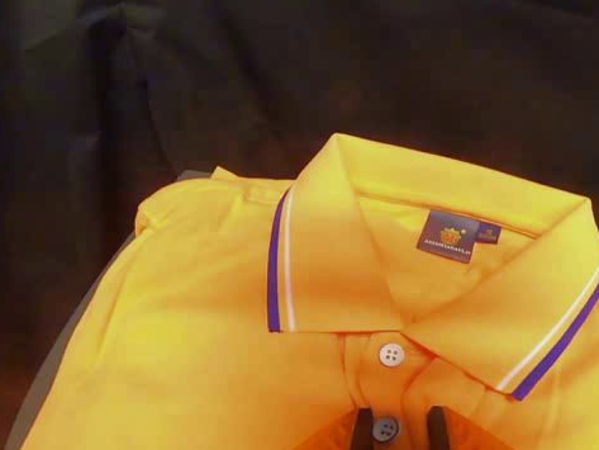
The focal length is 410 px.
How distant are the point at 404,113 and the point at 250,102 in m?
0.285

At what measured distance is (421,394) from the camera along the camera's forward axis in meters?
0.131

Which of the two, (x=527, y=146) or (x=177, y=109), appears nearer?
(x=527, y=146)

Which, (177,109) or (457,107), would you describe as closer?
(457,107)

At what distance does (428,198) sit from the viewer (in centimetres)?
20.3

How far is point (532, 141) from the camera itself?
556mm

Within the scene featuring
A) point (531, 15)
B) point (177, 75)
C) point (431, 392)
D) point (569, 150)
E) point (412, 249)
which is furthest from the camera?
point (177, 75)

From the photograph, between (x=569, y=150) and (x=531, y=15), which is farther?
(x=569, y=150)

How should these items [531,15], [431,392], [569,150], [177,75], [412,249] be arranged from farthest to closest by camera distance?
[177,75] → [569,150] → [531,15] → [412,249] → [431,392]

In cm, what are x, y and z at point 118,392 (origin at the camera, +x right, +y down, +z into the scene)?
(-8.3, 7.7, 14.8)

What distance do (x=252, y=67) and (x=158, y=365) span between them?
633 mm

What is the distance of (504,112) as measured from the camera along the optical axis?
543 millimetres

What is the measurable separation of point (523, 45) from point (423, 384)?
54.2 cm

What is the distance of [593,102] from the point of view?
459 millimetres

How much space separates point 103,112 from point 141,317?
562 mm

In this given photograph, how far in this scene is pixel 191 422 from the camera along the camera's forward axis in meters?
0.136

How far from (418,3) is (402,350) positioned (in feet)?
1.758

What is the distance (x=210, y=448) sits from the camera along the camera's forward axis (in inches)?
5.01

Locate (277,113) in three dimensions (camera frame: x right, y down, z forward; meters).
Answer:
(-0.047, -0.230, 0.719)

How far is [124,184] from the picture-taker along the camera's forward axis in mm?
684

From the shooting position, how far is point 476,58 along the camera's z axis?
1.641 feet

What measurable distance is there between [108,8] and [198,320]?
656mm

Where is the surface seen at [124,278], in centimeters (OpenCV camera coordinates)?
(-9.3, 2.9, 19.8)
